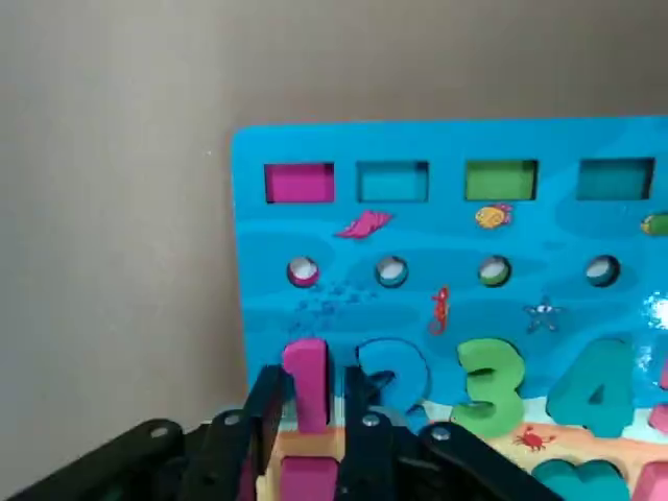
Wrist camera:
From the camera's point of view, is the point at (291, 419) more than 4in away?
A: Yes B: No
A
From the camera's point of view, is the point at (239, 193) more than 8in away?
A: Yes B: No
B
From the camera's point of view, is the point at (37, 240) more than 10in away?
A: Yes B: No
B
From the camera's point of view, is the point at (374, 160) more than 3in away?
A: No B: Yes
B
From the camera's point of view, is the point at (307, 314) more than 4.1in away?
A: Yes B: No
A
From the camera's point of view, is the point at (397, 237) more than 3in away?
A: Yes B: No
A
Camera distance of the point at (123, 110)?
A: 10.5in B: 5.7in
B
